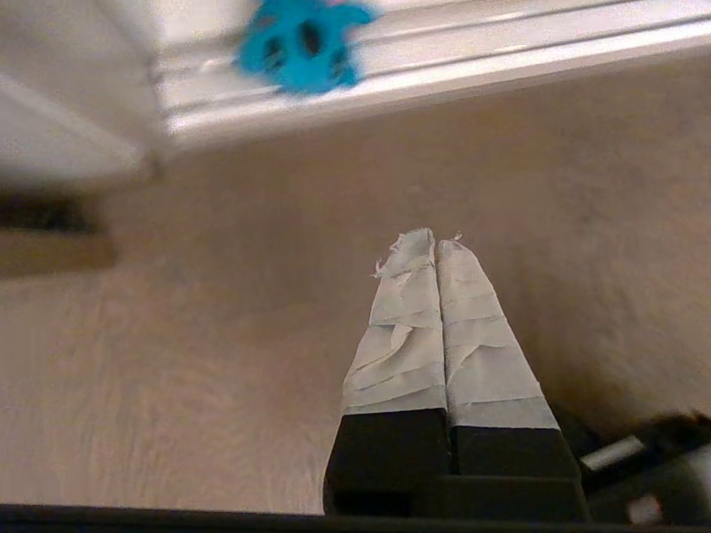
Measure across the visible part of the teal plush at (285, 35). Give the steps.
Real span ≈ 10.7 cm
Edges: (248, 25), (351, 53)
Apparent span = √((351 − 248)² + (53 − 25)²) = 107 px
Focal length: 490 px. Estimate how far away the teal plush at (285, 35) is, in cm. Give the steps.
Distance = focal length × real span ÷ apparent span = 490 × 10.7 ÷ 107 = 49.0 cm
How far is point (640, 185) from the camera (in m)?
0.736
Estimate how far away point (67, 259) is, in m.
0.520
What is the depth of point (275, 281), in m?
0.616
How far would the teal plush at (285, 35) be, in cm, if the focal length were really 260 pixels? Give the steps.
Distance = focal length × real span ÷ apparent span = 260 × 10.7 ÷ 107 = 26.0 cm
